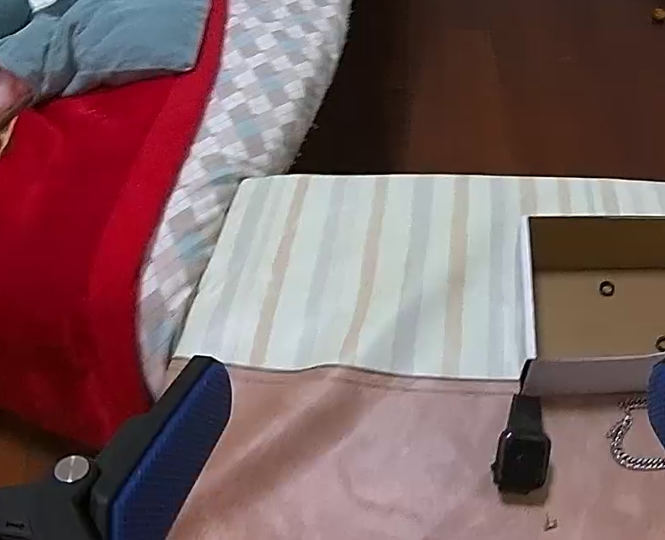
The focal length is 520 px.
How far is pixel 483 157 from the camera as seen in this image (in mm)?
1115

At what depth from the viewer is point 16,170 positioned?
1.825ft

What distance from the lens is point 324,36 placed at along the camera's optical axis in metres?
0.726

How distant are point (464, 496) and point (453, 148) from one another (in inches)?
37.45

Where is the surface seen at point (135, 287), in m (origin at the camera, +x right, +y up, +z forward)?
(-0.176, -0.019, 0.436)

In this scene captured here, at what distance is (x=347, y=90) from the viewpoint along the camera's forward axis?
134.6 cm

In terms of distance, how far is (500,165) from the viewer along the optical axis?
3.574 feet

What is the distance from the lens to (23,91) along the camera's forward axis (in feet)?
2.118

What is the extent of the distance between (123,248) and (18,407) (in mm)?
367

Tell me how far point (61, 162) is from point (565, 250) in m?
0.546

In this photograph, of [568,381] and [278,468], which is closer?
[568,381]

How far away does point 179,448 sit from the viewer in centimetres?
9.1

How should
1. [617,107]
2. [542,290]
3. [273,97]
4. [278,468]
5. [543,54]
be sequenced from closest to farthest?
[278,468], [542,290], [273,97], [617,107], [543,54]

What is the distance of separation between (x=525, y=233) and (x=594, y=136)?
0.928 metres

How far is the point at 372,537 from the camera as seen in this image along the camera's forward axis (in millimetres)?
324

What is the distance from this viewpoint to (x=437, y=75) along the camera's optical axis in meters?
1.327

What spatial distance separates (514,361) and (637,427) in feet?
0.361

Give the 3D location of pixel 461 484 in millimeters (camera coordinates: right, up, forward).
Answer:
(84, -153, 332)

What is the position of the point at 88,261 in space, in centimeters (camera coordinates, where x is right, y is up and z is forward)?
(-22.9, 0.2, 44.3)

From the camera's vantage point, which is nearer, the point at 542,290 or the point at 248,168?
the point at 542,290

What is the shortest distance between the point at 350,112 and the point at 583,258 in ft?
3.253

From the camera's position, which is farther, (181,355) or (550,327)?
(181,355)

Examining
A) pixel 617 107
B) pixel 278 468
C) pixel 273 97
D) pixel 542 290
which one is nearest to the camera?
pixel 278 468
